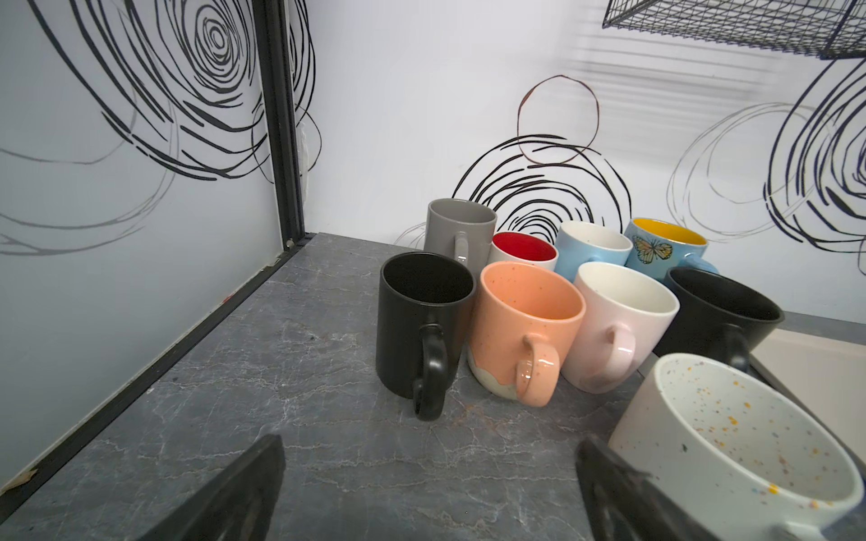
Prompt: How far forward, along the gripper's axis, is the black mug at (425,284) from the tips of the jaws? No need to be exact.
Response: About 20 centimetres.

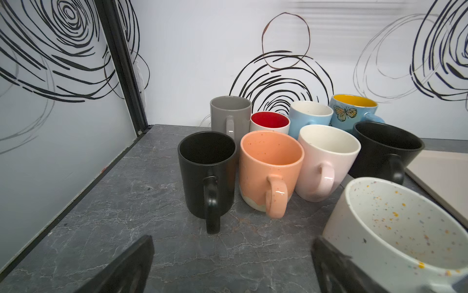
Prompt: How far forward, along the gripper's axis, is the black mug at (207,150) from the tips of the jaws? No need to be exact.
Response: About 17 centimetres.

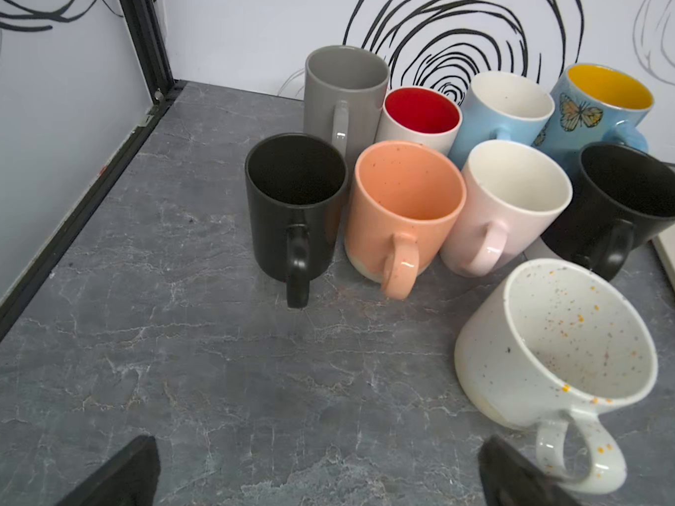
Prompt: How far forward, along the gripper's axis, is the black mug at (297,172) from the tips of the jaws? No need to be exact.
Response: About 24 centimetres.

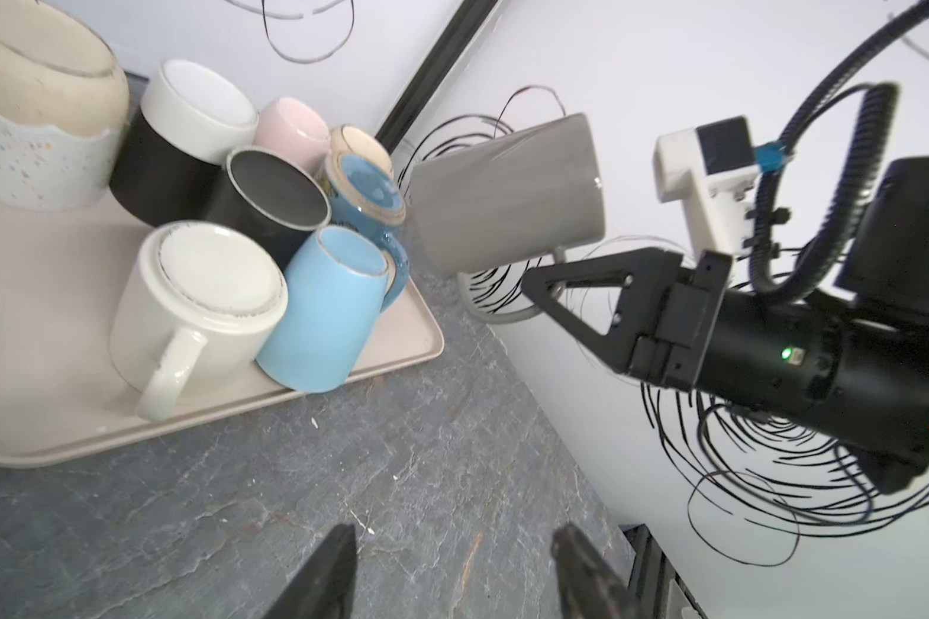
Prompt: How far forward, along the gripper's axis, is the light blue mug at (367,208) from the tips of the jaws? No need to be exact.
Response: About 28 centimetres.

